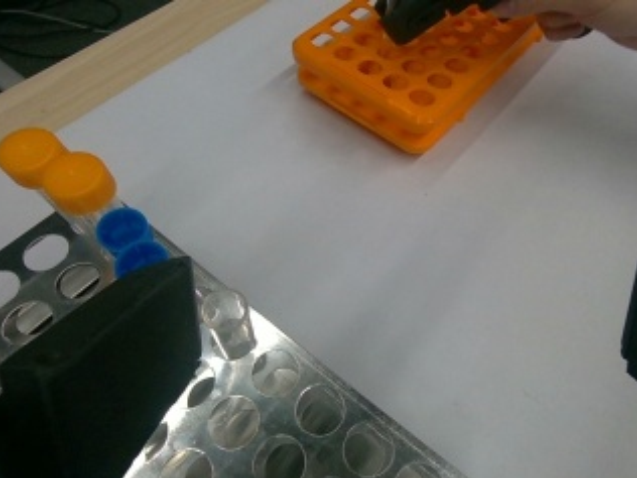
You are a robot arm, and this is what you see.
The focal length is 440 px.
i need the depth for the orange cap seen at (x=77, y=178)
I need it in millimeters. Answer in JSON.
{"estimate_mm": 151}
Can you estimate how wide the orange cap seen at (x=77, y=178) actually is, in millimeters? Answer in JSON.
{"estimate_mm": 22}
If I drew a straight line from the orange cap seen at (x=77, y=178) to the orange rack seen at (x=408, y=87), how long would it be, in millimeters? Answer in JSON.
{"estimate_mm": 213}
